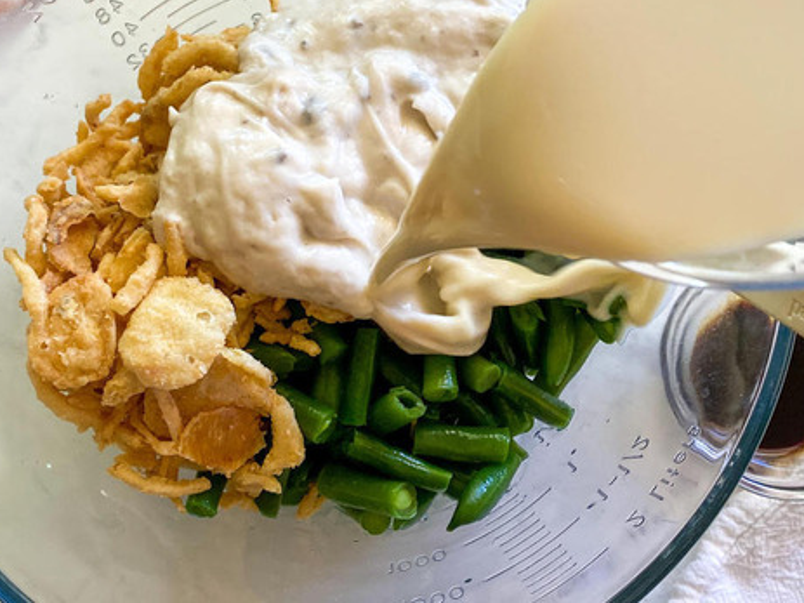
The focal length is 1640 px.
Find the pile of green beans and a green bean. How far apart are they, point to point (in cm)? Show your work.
Pile of green beans: at (422, 414), depth ~ 42.5 cm
Green bean: at (461, 442), depth ~ 42.4 cm
Offset across the image ~ 1.2 cm
Depth offset = 42.5 - 42.4 = 0.1 cm
Straight-line distance = sqrt(offset across the image**2 + depth offset**2) = sqrt(1.2**2 + 0.1**2) = 1.2 cm
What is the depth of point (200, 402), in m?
0.42
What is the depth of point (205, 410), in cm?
41.5
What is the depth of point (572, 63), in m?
0.30
